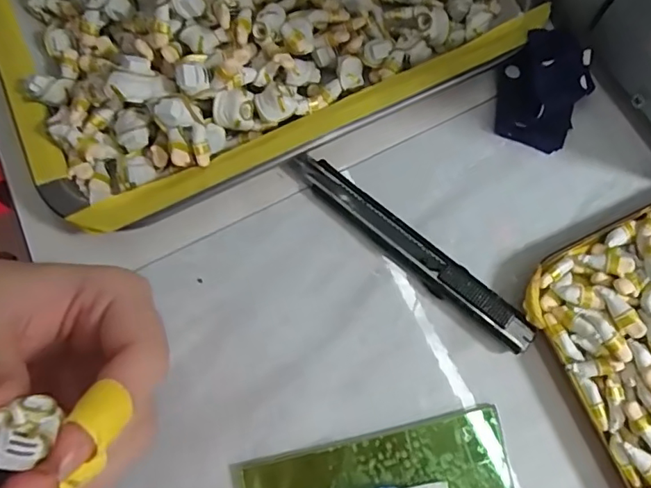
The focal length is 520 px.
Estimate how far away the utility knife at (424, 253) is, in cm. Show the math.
Edge pixels: (292, 159), (530, 344)
Real size across the line of sight ≈ 13.7 cm
Size in pixels = sqrt((530 - 292)^2 + (344 - 159)^2) = 301 px
Distance from the camera = focal length * real size / size in pixels = 520 * 13.7 / 301 = 23.7 cm
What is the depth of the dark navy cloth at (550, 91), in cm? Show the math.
Edge pixels: (544, 28), (544, 154)
Real size across the line of sight ≈ 6.2 cm
Size in pixels = 154 - 28 = 126 px
Distance from the camera = focal length * real size / size in pixels = 520 * 6.2 / 126 = 25.6 cm
